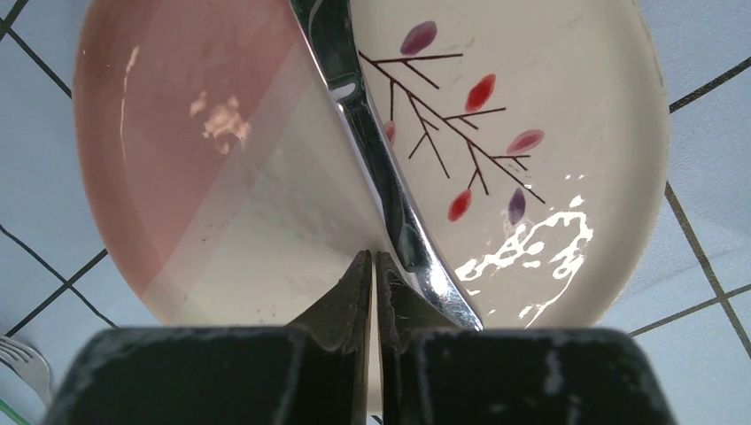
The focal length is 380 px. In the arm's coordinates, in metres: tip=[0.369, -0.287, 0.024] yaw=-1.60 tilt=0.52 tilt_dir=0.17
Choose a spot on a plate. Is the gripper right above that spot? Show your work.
Plate: pixel (517, 88)
Where the gripper would land: (374, 254)
Offset right in the image ≈ 0.047 m
Offset up in the image ≈ 0.063 m
Image right, in the arm's axes = (cos(yaw), sin(yaw)) = (cos(-1.60), sin(-1.60)) = (-0.029, -1.000)
Image up, in the arm's axes = (-sin(yaw), cos(yaw)) = (1.000, -0.029)
Move = offset right * image right + offset up * image up = 0.047 * (-0.029, -1.000) + 0.063 * (1.000, -0.029) = (0.062, -0.049) m
Goal = tip + move = (0.369, -0.287) + (0.062, -0.049) = (0.431, -0.336) m
Length of the move = sqrt(0.062^2 + (-0.049)^2) = 0.079 m
Lined up (within 0.02 m)? 0.079 >= 0.02, so no
